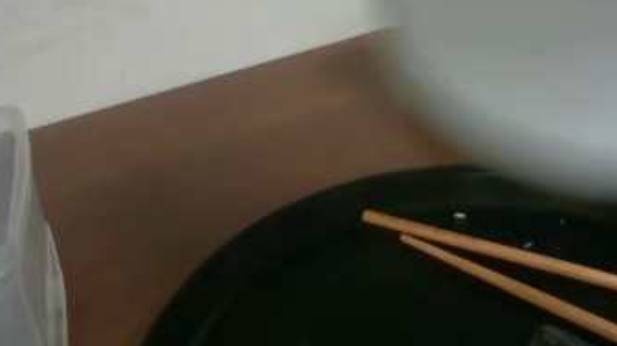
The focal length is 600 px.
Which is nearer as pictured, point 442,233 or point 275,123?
point 442,233

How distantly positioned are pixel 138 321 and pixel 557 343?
0.983ft

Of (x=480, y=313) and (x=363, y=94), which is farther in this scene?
(x=363, y=94)

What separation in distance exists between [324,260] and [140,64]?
1.122ft

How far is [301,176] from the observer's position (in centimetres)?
47.2

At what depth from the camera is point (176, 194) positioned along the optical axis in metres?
0.461

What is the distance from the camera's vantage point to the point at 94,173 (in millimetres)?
500

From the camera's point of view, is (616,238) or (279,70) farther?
(279,70)

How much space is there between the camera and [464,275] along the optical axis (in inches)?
14.18

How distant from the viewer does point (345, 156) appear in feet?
1.610

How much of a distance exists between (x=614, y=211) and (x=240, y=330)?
24.2 centimetres

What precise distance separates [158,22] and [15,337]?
41.6 cm

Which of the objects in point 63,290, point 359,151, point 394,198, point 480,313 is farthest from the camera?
point 359,151

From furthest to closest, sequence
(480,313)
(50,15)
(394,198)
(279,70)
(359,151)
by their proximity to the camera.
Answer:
(279,70)
(50,15)
(359,151)
(394,198)
(480,313)

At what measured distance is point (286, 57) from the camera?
68.6 centimetres

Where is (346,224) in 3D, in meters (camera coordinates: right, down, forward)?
(0.024, 0.034, 0.403)

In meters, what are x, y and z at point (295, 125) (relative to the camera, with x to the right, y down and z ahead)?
(-0.013, -0.044, 0.544)

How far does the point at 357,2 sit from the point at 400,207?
14.54 inches

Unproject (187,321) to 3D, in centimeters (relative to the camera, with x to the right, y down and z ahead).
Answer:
(-6.8, 8.2, 32.7)

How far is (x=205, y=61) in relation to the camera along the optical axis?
643 millimetres

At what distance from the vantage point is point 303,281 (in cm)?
36.3

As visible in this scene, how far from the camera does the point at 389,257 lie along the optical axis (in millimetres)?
377

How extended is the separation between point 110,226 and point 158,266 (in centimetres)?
6.7
